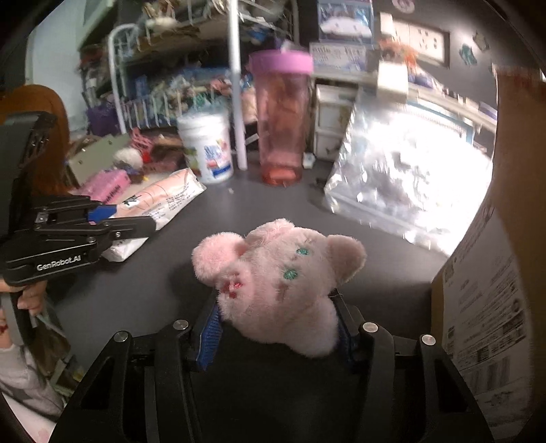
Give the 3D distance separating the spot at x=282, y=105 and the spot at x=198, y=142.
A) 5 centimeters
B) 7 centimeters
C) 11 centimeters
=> C)
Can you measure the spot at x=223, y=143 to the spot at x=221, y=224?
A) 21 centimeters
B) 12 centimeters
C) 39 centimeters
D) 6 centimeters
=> B)
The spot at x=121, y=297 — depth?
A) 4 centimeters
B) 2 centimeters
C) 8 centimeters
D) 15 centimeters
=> D)
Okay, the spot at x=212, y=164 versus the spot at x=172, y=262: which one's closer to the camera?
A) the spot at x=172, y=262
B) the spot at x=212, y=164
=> A)
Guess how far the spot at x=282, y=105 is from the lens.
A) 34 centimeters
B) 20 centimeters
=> B)
